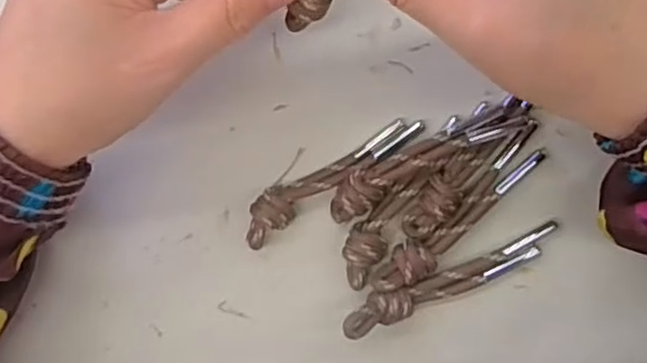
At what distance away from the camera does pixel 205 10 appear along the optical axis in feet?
0.718

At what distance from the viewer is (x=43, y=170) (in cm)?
21.9

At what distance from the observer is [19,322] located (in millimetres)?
310

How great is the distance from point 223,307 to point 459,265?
10.4cm

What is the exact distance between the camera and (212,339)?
0.973 feet

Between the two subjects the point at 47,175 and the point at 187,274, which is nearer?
the point at 47,175

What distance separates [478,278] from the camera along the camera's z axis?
27.3cm

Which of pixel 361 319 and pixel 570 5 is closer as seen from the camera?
pixel 570 5

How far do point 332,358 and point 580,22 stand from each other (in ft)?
0.557

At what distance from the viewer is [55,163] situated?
0.220 meters

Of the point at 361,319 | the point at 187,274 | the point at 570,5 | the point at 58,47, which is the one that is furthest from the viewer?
the point at 187,274

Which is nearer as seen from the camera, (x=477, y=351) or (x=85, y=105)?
(x=85, y=105)

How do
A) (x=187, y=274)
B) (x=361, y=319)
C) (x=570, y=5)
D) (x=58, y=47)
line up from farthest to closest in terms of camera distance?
(x=187, y=274) > (x=361, y=319) > (x=58, y=47) > (x=570, y=5)

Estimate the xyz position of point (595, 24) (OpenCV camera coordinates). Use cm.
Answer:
(7.4, -4.3, 18.5)

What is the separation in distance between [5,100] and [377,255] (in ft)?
0.483

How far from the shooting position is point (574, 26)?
0.186 meters

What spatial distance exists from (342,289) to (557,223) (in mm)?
92

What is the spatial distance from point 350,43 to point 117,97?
11.0 centimetres

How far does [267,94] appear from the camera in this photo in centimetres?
29.2

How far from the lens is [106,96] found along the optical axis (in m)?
0.211

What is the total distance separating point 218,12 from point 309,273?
120mm

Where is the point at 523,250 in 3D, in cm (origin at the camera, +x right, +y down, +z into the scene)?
(8.0, 2.8, 27.1)

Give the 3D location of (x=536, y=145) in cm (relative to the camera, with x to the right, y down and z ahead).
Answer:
(8.6, -1.4, 27.4)
